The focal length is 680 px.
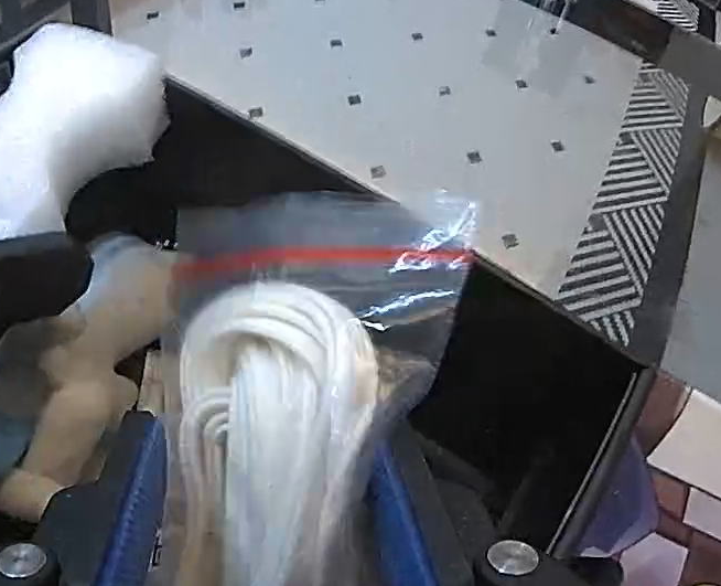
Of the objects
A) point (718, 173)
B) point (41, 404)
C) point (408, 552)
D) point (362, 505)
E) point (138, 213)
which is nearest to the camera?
point (408, 552)

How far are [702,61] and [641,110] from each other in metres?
0.096

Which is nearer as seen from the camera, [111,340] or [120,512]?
[120,512]

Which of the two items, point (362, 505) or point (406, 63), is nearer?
point (362, 505)

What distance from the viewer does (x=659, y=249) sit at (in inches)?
10.63

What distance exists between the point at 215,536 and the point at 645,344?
18.1 centimetres

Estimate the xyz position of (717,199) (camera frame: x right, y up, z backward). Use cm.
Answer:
(18.0, 4.4, -30.3)

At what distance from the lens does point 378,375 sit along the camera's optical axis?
0.117 meters

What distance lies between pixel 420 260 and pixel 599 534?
111 mm

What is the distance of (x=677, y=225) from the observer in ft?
0.930

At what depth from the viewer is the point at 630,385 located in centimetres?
12.6

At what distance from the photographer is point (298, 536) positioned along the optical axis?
103mm

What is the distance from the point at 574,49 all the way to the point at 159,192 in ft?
0.962

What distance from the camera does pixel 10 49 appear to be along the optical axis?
15.3 cm

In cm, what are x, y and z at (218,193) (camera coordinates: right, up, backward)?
(-3.3, 2.3, -15.5)

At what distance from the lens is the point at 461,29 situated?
14.05 inches

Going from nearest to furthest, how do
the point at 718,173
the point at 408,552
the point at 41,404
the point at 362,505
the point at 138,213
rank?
1. the point at 408,552
2. the point at 362,505
3. the point at 41,404
4. the point at 138,213
5. the point at 718,173

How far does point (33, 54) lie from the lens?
0.455ft

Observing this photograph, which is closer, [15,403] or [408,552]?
[408,552]

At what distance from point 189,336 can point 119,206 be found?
2.46 inches

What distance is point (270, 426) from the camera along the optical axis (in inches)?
4.37

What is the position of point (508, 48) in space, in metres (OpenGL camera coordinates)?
(0.085, 0.133, -0.353)

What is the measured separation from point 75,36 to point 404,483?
124 mm
